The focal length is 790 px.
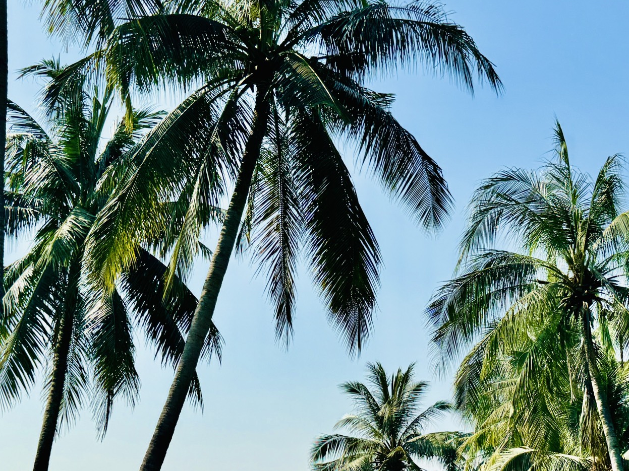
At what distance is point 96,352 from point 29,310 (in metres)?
1.71

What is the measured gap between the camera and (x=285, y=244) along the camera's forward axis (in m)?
11.8

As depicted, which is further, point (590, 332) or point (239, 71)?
point (590, 332)

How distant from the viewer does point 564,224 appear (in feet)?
48.8

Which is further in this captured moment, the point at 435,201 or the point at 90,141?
the point at 90,141

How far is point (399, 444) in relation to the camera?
90.9 feet

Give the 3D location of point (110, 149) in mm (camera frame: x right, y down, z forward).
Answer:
(-3515, -1436, 14170)

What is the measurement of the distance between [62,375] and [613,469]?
1105 centimetres

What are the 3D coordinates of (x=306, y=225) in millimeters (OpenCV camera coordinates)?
(-93, -108, 11061)

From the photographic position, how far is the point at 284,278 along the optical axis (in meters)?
11.8

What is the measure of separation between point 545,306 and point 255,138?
22.3 ft

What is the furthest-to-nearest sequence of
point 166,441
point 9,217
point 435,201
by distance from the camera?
1. point 9,217
2. point 435,201
3. point 166,441

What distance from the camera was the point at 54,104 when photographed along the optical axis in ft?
36.1

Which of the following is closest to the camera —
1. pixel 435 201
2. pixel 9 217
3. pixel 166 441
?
pixel 166 441

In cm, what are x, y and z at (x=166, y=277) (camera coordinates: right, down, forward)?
(-245, 74, 1327)

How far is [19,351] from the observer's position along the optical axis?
13.3 metres

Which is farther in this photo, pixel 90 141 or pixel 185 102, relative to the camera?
pixel 90 141

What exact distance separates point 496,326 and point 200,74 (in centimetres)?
787

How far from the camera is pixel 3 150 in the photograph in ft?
27.6

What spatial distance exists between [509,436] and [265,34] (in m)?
13.7

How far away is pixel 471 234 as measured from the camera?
15116 millimetres

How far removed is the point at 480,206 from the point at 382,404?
50.2ft

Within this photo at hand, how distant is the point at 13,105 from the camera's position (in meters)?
13.9
